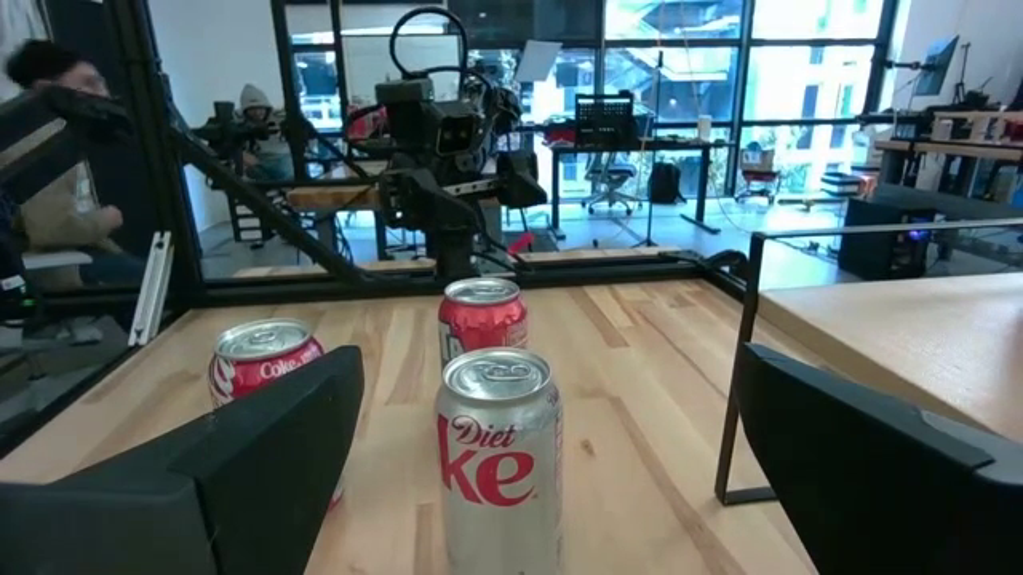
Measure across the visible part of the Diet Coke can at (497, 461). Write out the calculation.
True size ≈ 5.8 cm
Endpoints: (440, 461), (560, 461)
Apparent size = 560 - 440 = 120 px
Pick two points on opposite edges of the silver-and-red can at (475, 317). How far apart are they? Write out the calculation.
True size ≈ 6.2 cm
Endpoints: (439, 326), (524, 306)
Apparent size = √((524 - 439)² + (326 - 306)²) = 87 px
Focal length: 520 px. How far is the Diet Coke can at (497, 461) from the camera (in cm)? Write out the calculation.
Depth = focal length · true size / apparent size = 520 · 5.8 / 120 = 25.1 cm
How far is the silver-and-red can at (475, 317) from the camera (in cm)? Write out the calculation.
Depth = focal length · true size / apparent size = 520 · 6.2 / 87 = 37.1 cm
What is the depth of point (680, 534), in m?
0.316
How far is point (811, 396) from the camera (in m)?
0.090
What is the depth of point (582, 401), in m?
0.461
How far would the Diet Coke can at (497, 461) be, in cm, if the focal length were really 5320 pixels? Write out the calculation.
Depth = focal length · true size / apparent size = 5320 · 5.8 / 120 = 257.1 cm
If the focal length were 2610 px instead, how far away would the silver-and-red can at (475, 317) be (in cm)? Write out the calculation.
Depth = focal length · true size / apparent size = 2610 · 6.2 / 87 = 186.0 cm
